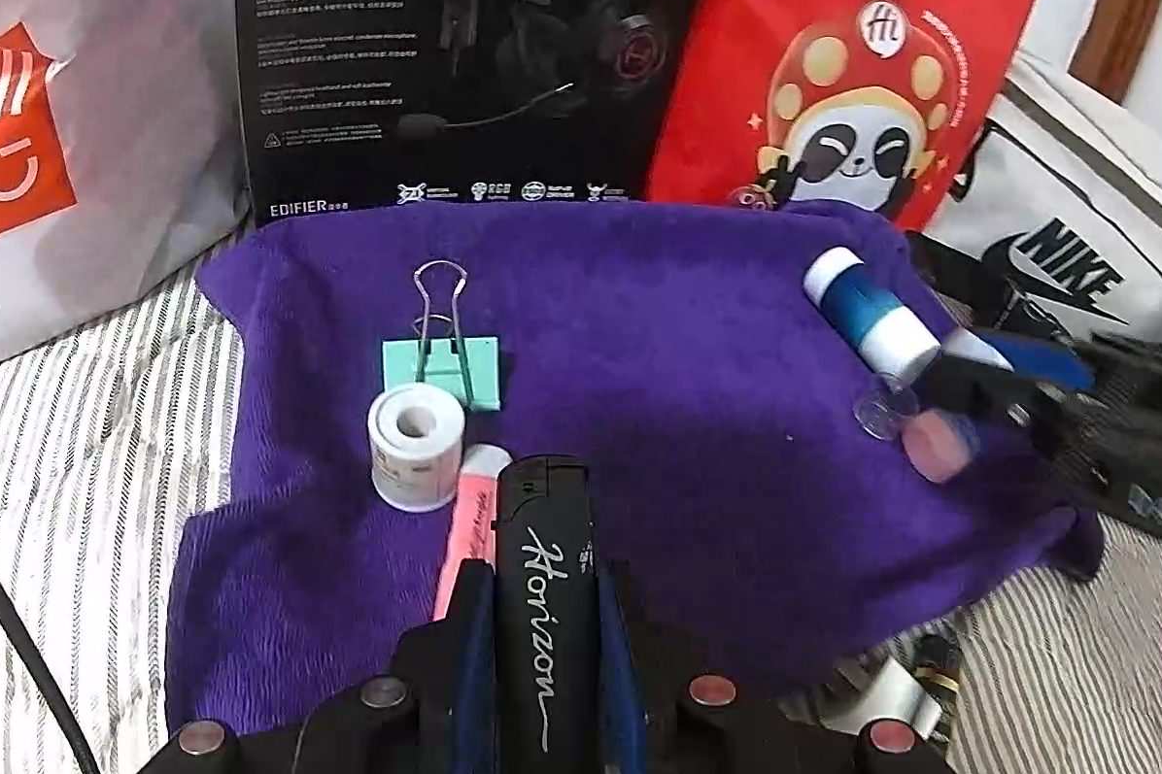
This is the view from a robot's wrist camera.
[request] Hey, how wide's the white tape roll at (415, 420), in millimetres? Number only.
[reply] 26
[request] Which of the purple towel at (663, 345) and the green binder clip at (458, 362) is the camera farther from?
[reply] purple towel
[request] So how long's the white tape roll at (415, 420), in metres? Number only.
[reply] 0.040
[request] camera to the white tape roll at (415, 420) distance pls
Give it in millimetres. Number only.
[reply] 177
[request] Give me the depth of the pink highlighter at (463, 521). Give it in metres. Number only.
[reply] 0.173
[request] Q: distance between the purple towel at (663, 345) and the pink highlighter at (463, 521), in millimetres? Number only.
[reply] 126
